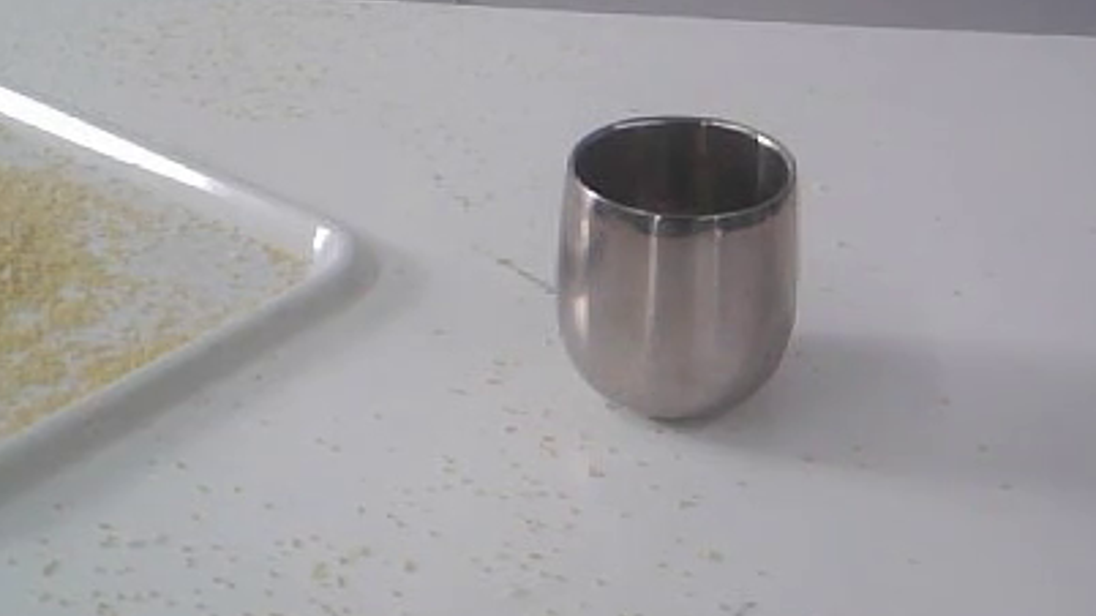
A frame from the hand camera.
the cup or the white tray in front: The cup
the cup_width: 0.08 m
